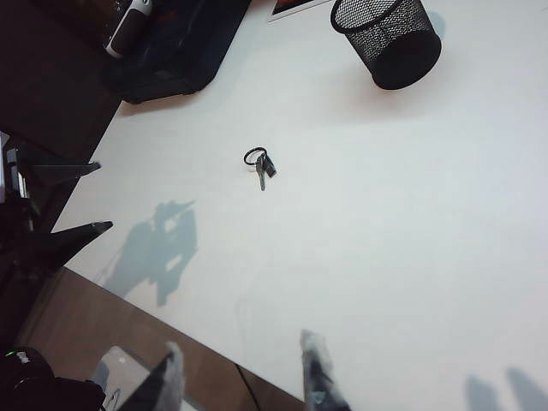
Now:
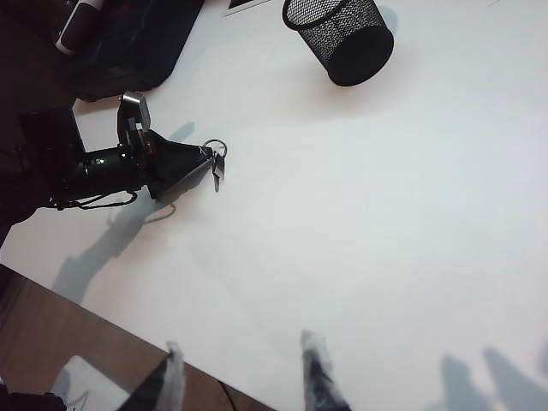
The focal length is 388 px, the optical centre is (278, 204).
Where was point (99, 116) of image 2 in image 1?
[143, 118]
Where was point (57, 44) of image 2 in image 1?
[107, 48]
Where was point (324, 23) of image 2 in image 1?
[371, 27]
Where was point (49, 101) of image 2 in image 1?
[92, 103]
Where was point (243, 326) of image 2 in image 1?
[281, 324]
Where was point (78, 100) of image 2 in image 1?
[123, 102]
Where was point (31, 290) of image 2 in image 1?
[68, 284]
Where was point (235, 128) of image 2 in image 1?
[276, 130]
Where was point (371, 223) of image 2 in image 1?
[414, 227]
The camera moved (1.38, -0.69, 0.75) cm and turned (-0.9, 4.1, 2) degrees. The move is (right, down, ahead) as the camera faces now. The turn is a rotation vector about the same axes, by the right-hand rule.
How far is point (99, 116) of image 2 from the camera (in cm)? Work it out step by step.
Match in image 1: (143, 118)
Lens distortion: small
With the camera's turn undone = (143, 118) rotated by (0.9, -4.1, -2) degrees = (107, 114)
Shift in x = 107 − 99 = 8 px, too small to triangulate
Depth by eye ≈ 87.1 cm
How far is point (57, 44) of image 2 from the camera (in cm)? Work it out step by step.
Match in image 1: (107, 48)
Lens distortion: small
With the camera's turn undone = (107, 48) rotated by (0.9, -4.1, -2) degrees = (66, 42)
Shift in x = 66 − 57 = 9 px, too small to triangulate
Depth by eye ≈ 79.7 cm
